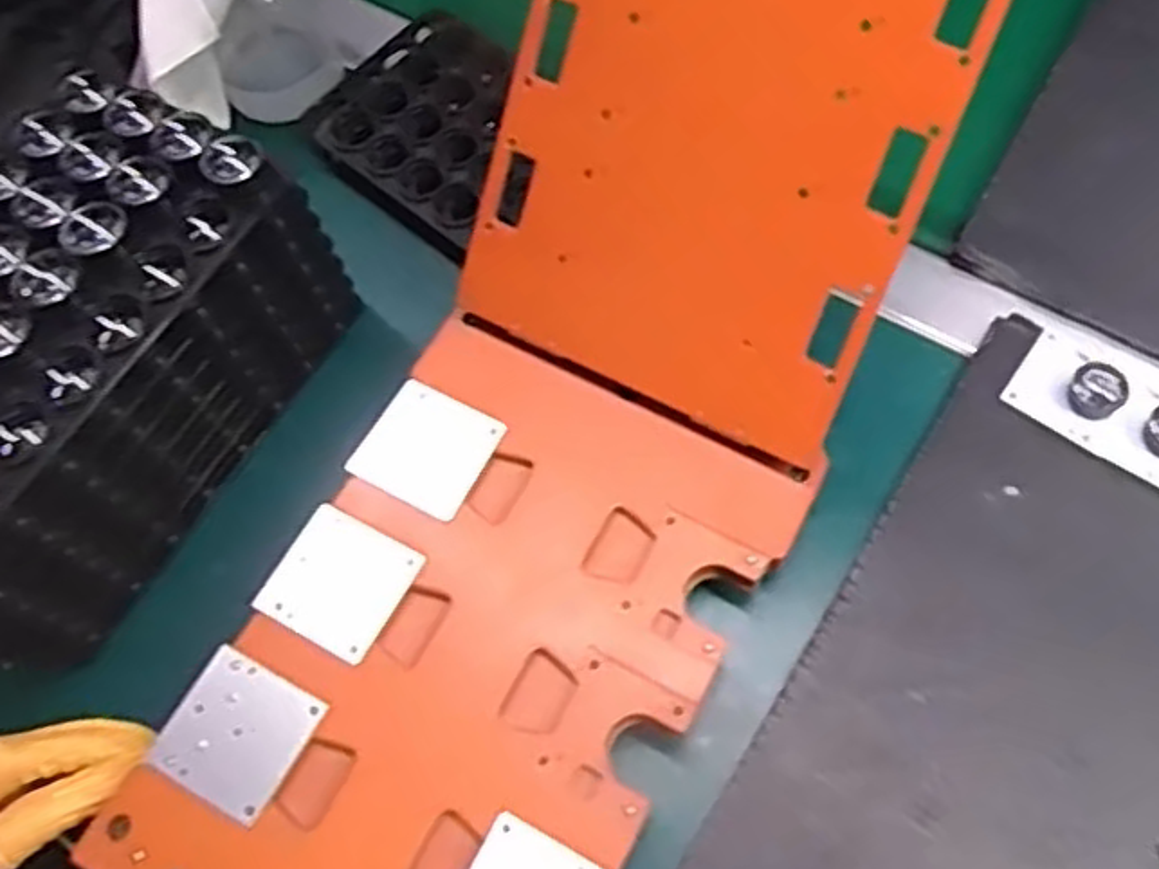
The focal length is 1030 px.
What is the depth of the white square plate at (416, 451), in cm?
41.1
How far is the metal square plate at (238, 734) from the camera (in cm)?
36.2
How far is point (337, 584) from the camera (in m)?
0.384
